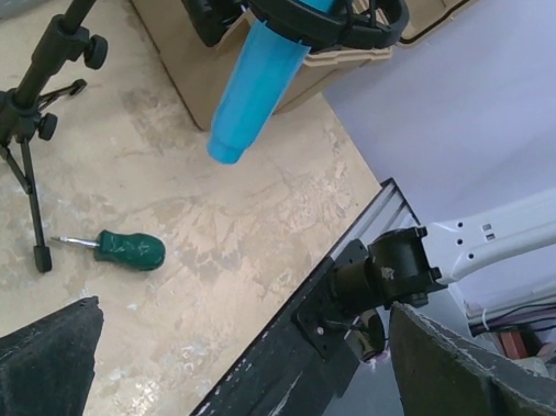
(1) Of the left or right border of the picture, which does the stand near (19, 103) sit nearer to?
Solution: left
(2) For the part of the stand near (19, 103) to be kept by the crop, which half of the frame should be trimmed off, right or left?
Solution: right
